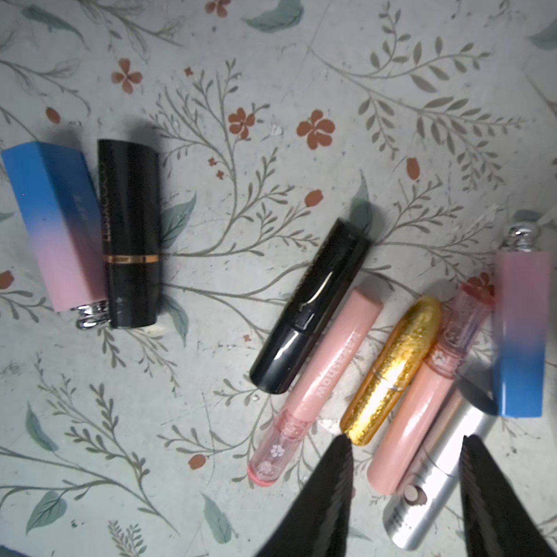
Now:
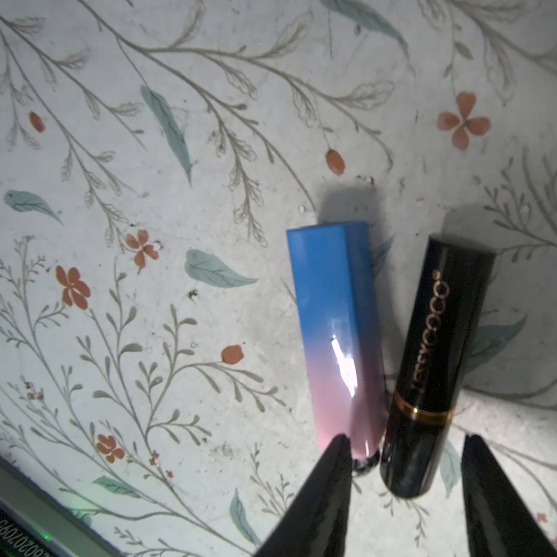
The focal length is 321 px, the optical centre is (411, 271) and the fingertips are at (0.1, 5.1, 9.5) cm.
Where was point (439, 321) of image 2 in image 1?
[106, 188]
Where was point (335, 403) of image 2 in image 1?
[64, 274]
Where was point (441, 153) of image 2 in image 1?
[118, 98]
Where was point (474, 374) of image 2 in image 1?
[176, 243]
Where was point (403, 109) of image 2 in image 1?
[88, 74]
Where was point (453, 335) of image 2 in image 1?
[120, 197]
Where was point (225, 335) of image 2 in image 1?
out of view
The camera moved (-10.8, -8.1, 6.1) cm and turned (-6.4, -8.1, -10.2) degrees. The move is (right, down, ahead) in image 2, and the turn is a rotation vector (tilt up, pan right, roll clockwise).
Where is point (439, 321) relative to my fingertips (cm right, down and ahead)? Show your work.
Same point in image 1: (106, 188)
Lens distortion: small
Corrected for the turn = (106, 188) rotated by (6.4, 8.1, 10.2) degrees = (192, 114)
Disparity in x = 192 - 439 = -247 px
Pixels from centre = 192 - 411 = -219 px
Depth = (focal length × move right - pixels from centre × move ahead) / disparity = (321 × (-10.8) - (-219) × 6.1) / (-247) = (-3466.8 - (-1335.9)) / (-247) = -2130.9 / (-247) = 8.6 cm
Right of the camera ≈ 0.8 cm
Down from the camera ≈ 1.2 cm
Offset = (right, down, depth) - fingertips = (0.8, 1.2, 8.6) - (0.1, 5.1, 9.5) = (0.7, -3.9, -0.9) cm
If I closed now, would that point be between the fingertips? no
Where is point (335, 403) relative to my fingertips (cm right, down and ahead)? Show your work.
Same point in image 1: (64, 274)
Lens distortion: small
Corrected for the turn = (64, 274) rotated by (6.4, 8.1, 10.2) degrees = (153, 189)
Disparity in y = 189 - 403 = -214 px
Pixels from centre = 189 - 271 = -82 px
Depth = (focal length × move down - pixels from centre × move ahead) / disparity = (321 × (-8.1) - (-82) × 6.1) / (-214) = (-2600.1 - (-500.2)) / (-214) = -2099.9 / (-214) = 9.8 cm
Right of the camera ≈ -2.3 cm
Down from the camera ≈ 3.8 cm
Offset = (right, down, depth) - fingertips = (-2.3, 3.8, 9.8) - (0.1, 5.1, 9.5) = (-2.4, -1.3, 0.3) cm
If I closed now, would that point be between the fingertips? maybe
